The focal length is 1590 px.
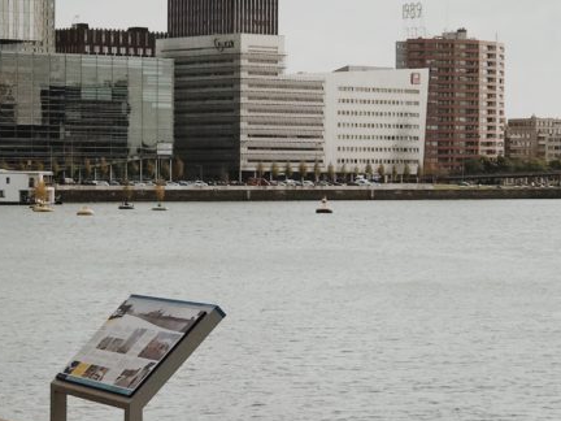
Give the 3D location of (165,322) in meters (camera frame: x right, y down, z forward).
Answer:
(-1.08, 1.06, 15.02)

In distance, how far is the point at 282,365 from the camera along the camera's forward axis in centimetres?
4516

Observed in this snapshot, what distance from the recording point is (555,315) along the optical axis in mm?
65478

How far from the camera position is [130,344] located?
15231 mm

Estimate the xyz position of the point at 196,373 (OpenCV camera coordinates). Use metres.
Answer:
(-2.23, 4.33, 42.49)

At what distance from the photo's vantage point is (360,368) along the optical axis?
4486 centimetres

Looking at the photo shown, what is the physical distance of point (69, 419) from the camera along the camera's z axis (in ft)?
106

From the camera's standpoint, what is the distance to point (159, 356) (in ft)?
48.1

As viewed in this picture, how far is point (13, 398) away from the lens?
3706 centimetres

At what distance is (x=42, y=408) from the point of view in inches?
1385

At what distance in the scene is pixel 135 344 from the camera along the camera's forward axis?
1516 cm

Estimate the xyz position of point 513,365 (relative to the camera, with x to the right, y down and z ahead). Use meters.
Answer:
(6.70, 4.46, 46.01)
